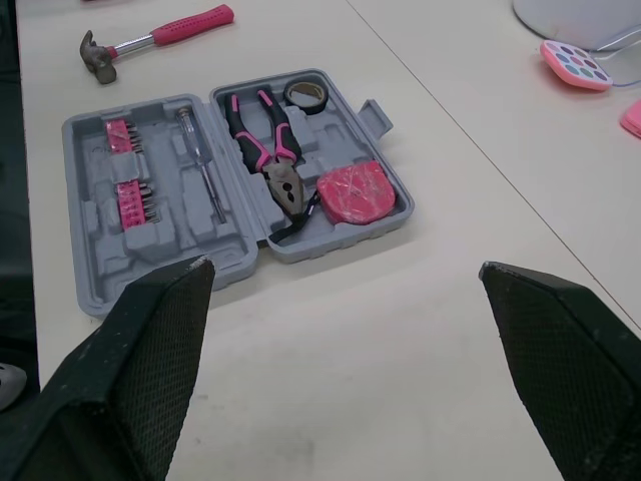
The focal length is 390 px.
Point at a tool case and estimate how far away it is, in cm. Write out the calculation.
Pixel: (112, 256)
Endpoints: (70, 221), (378, 145)
Size in pixels = sqrt((378 - 70)**2 + (221 - 145)**2) = 317 px
Actual size ~ 25.1 cm
Depth = focal length * actual size / size in pixels = 390 * 25.1 / 317 = 30.9 cm
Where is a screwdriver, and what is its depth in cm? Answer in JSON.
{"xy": [183, 115], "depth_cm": 35.9}
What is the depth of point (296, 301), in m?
0.283
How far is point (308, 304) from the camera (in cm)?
28.2
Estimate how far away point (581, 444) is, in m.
0.066
